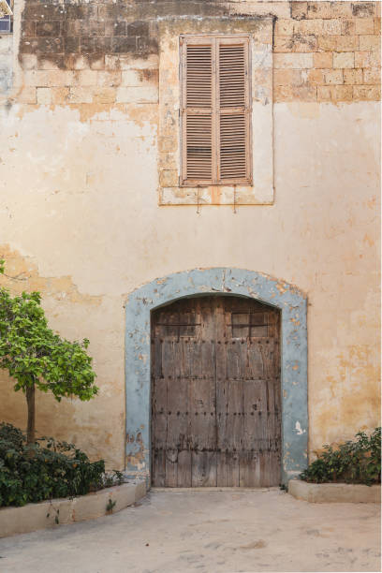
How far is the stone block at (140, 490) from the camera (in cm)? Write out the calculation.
Edges: (138, 480), (139, 502)
Real size ≈ 23.6 cm
Size in the image = √((139 - 138)² + (502 - 480)²) = 22 px
Focal length ≈ 670 px
Distance = focal length · real size / size in the image = 670 · 23.6 / 22 = 718.7 cm
